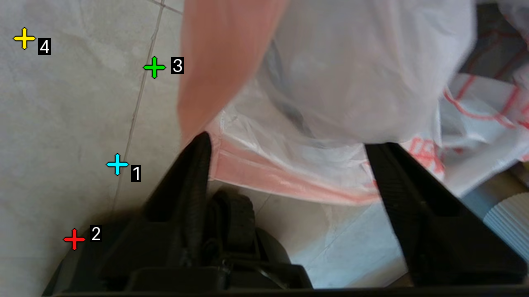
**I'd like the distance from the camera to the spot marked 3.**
37.9 centimetres.

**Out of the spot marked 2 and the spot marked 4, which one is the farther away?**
The spot marked 2, by depth.

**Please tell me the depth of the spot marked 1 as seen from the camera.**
That's 47.1 centimetres.

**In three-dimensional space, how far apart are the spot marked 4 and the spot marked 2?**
Straight line: 43.2 centimetres.

